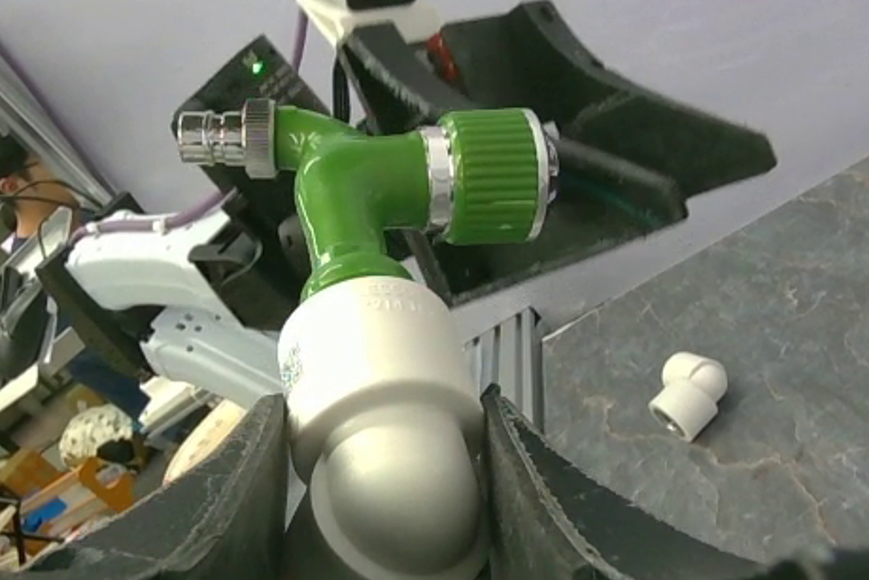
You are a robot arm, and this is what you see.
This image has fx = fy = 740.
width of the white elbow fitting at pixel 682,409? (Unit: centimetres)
3.6 centimeters
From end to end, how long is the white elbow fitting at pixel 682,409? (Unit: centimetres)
5.6 centimeters
